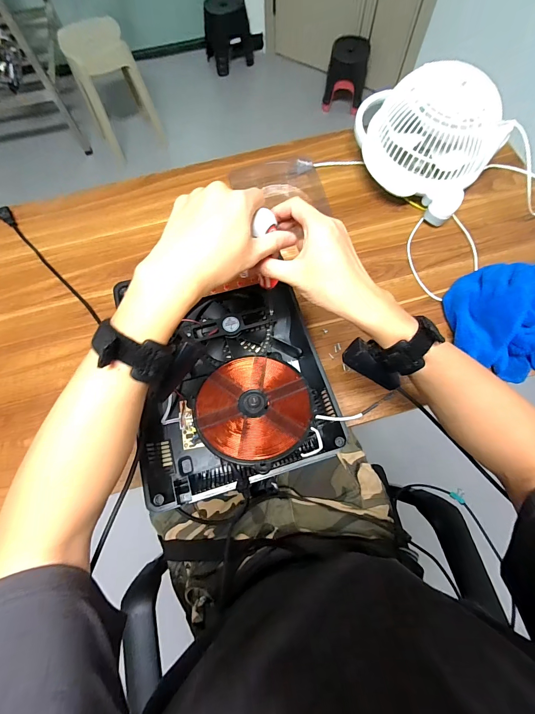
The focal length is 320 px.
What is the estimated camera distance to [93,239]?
62.5 cm

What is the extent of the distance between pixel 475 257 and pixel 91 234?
0.733 metres

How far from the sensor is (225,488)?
397 millimetres

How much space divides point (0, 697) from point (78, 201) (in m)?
0.723

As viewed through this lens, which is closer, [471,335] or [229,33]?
[471,335]

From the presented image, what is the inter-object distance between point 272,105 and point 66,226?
221.4 cm

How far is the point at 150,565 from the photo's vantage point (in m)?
0.575

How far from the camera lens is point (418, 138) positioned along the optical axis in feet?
1.759

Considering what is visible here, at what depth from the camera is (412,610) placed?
11.05 inches

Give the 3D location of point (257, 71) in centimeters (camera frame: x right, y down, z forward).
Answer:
(-6.6, -188.6, 208.5)

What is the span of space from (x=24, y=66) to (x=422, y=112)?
1906mm

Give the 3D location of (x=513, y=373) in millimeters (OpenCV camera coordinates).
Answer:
(377, 25, 485)

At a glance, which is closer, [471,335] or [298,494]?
[471,335]

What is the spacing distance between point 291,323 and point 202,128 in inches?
91.16

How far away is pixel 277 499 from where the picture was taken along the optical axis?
598mm

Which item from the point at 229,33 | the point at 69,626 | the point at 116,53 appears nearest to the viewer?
the point at 69,626

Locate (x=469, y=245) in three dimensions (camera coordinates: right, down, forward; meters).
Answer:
(0.373, -0.205, 0.582)

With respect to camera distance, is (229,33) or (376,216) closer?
(376,216)

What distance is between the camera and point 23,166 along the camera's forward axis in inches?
68.23

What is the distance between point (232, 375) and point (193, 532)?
1.101 ft

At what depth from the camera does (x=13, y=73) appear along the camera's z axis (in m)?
1.443

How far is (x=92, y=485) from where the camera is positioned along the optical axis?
0.827ft

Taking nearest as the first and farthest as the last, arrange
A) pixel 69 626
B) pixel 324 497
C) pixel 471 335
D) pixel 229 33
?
pixel 69 626 < pixel 471 335 < pixel 324 497 < pixel 229 33
